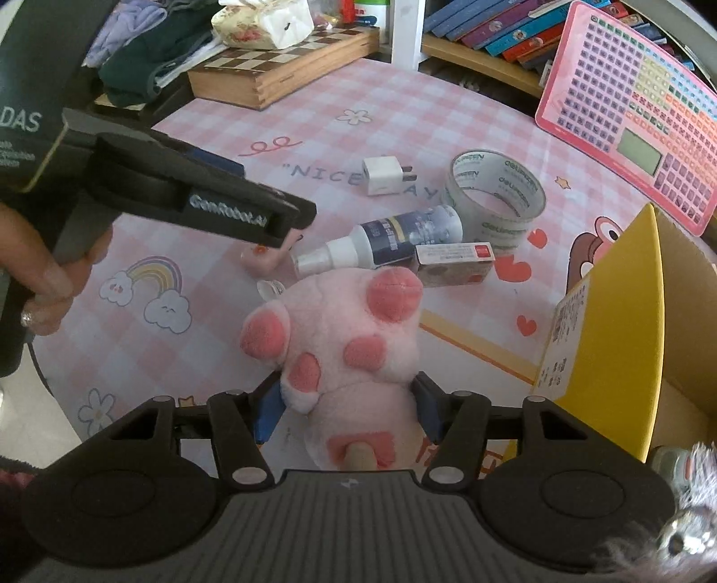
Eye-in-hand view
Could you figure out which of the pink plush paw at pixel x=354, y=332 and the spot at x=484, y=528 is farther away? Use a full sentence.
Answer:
Of the two, the pink plush paw at pixel x=354, y=332 and the spot at x=484, y=528, the farther is the pink plush paw at pixel x=354, y=332.
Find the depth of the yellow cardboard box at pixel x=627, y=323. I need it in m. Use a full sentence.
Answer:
The z-distance from the camera to the yellow cardboard box at pixel x=627, y=323 is 0.111 meters.
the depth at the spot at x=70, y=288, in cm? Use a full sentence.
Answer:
Looking through the camera, the spot at x=70, y=288 is about 11.5 centimeters away.
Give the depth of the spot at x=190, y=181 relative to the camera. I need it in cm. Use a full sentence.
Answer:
Along the camera's viewing axis, the spot at x=190, y=181 is 10.2 centimeters out.
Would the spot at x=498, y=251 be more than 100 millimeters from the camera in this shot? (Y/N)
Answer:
Y
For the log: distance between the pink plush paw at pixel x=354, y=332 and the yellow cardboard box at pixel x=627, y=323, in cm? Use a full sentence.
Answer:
The straight-line distance between the pink plush paw at pixel x=354, y=332 and the yellow cardboard box at pixel x=627, y=323 is 12.4 centimeters.
